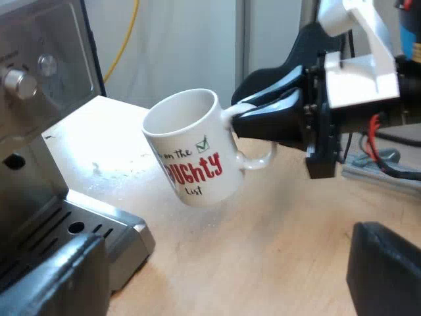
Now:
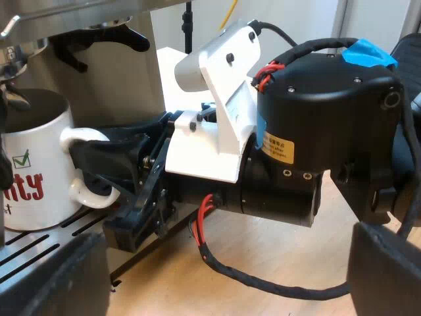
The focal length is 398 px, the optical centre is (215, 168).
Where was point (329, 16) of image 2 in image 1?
[230, 16]
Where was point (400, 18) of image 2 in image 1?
[296, 11]
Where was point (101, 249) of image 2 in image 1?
on the gripper
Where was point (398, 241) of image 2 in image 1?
on the gripper
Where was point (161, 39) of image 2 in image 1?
hidden
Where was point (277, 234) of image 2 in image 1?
[192, 296]
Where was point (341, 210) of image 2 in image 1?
[249, 254]
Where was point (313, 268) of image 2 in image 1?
out of view
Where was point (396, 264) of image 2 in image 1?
on the gripper
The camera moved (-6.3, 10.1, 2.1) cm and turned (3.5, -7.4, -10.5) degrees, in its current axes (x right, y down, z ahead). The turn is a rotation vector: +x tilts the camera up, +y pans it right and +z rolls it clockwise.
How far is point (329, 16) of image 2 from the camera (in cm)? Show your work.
Match in image 1: (230, 16)
Lens distortion: small
Corrected for the turn = (230, 16) rotated by (-3.5, 7.4, 10.5) degrees = (306, 51)
Shift in y = 51 − 16 = 35 px
Pixels from centre = 51 − 168 = -117 px
Depth = (focal length × move down − pixels from centre × move ahead) ÷ shift = (398 × 10.1 − (-117) × 2.1) ÷ 35 = (4019.8 − (-245.7)) ÷ 35 = 4265.5 ÷ 35 = 121.9 cm
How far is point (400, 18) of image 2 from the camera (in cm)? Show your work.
Match in image 1: (296, 11)
Lens distortion: small
Corrected for the turn = (296, 11) rotated by (-3.5, 7.4, 10.5) degrees = (375, 55)
Shift in y = 55 − 18 = 37 px
Pixels from centre = 55 − 168 = -113 px
Depth = (focal length × move down − pixels from centre × move ahead) ÷ shift = (398 × 10.1 − (-113) × 2.1) ÷ 37 = (4019.8 − (-237.3)) ÷ 37 = 4257.1 ÷ 37 = 115.1 cm
